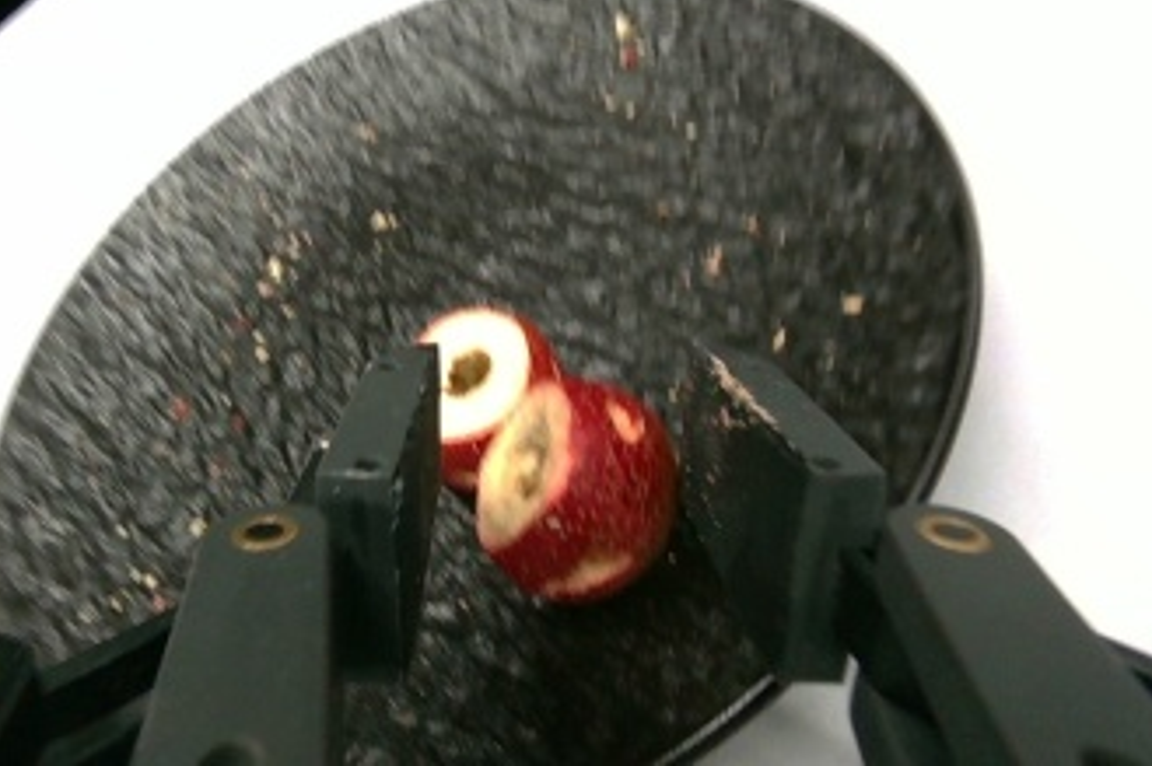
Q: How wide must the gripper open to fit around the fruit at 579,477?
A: Just about 2.4 cm.
